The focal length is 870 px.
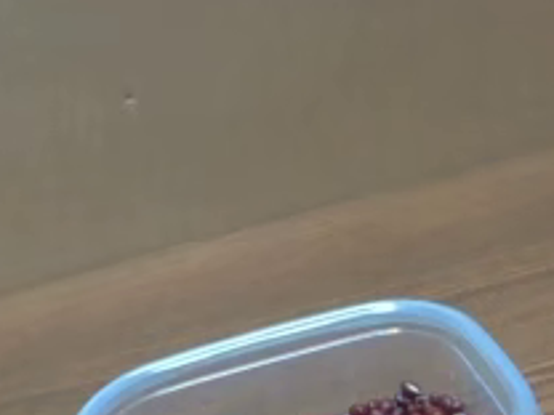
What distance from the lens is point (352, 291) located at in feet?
1.701

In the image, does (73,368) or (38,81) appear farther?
(38,81)

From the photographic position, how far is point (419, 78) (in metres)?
0.623

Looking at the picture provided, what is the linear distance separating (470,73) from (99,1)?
260mm

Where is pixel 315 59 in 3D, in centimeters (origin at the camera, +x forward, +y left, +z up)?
(60.6, -2.5, 9.9)

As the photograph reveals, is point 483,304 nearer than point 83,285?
Yes

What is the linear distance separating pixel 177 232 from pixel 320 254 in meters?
0.117

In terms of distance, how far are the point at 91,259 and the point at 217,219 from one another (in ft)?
0.316

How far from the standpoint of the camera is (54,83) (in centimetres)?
58.0

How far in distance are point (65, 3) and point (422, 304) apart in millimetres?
339

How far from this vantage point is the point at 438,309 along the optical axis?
33.9 centimetres

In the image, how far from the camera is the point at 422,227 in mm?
576

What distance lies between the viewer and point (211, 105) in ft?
1.981

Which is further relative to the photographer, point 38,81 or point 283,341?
point 38,81

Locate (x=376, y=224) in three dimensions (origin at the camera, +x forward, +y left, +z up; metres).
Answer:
(0.595, -0.066, -0.013)

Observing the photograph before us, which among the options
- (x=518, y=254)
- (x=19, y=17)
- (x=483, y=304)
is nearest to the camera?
(x=483, y=304)

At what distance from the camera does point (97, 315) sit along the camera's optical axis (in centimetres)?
56.0

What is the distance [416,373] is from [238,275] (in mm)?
239

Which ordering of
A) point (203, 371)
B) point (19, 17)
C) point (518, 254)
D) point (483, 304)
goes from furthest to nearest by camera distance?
point (19, 17) → point (518, 254) → point (483, 304) → point (203, 371)

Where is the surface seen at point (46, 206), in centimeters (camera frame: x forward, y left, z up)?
(60.7, 16.5, 0.1)

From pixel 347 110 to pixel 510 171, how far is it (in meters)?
0.121

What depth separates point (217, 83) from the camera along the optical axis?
59.9 centimetres

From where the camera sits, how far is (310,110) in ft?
2.027
